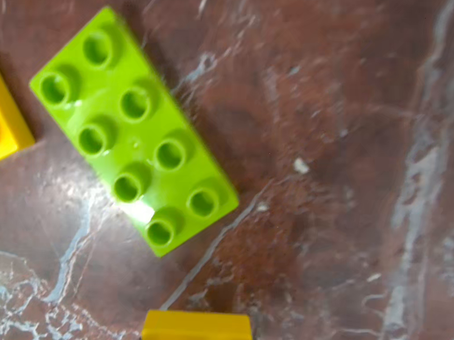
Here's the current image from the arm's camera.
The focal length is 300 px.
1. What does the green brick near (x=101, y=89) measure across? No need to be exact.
3 cm.
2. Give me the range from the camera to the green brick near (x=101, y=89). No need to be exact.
9 cm.
